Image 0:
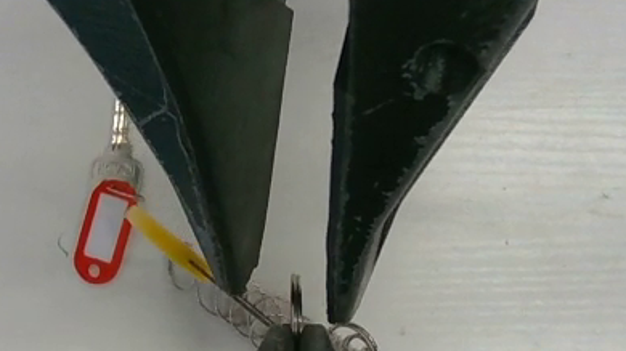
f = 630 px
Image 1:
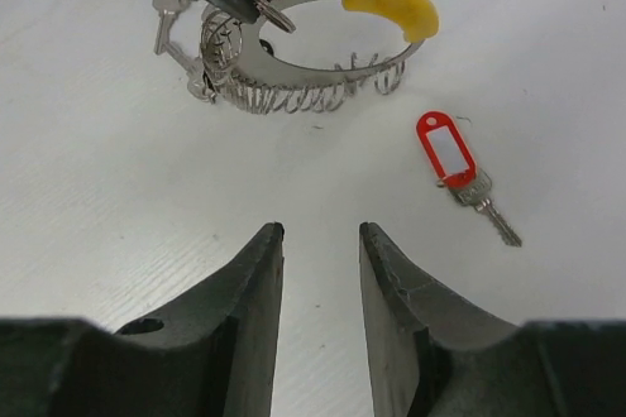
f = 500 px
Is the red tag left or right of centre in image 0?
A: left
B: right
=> A: left
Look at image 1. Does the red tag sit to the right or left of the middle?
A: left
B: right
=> B: right
